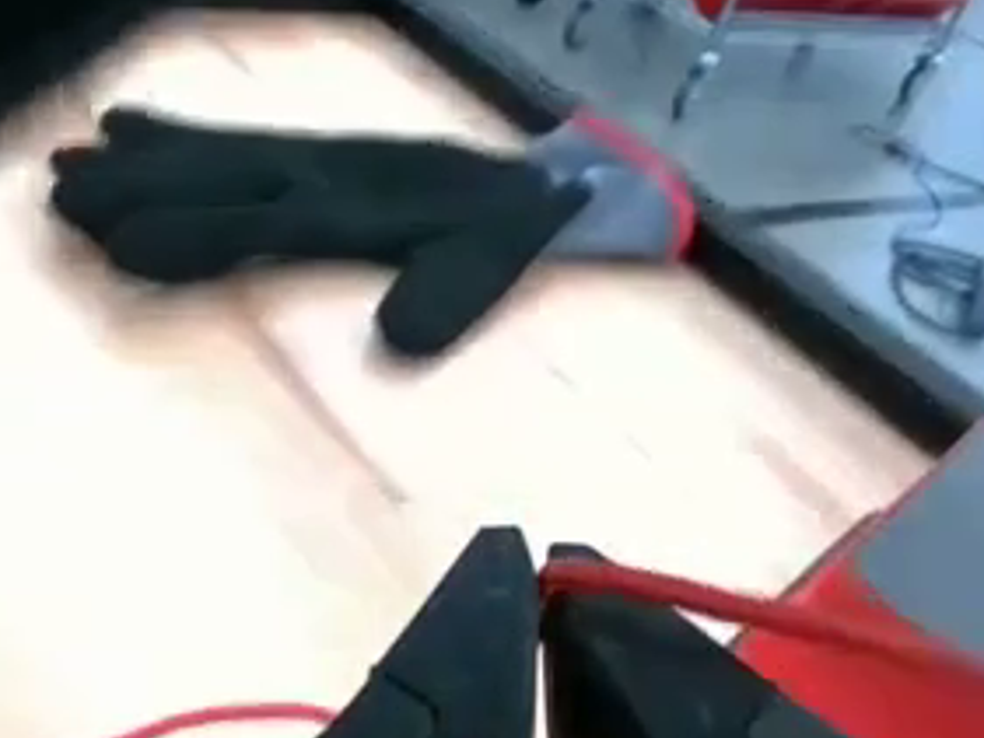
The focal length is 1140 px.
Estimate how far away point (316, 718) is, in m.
0.218
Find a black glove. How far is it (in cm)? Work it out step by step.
Position in the image: (327, 190)
Edges: (53, 175), (524, 269)
Size in the image = sqrt((524 - 53)^2 + (269 - 175)^2) = 480 px
True size ≈ 14.5 cm
Depth = focal length * true size / size in the image = 1140 * 14.5 / 480 = 34.4 cm
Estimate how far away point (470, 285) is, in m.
0.347
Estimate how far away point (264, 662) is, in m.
0.225
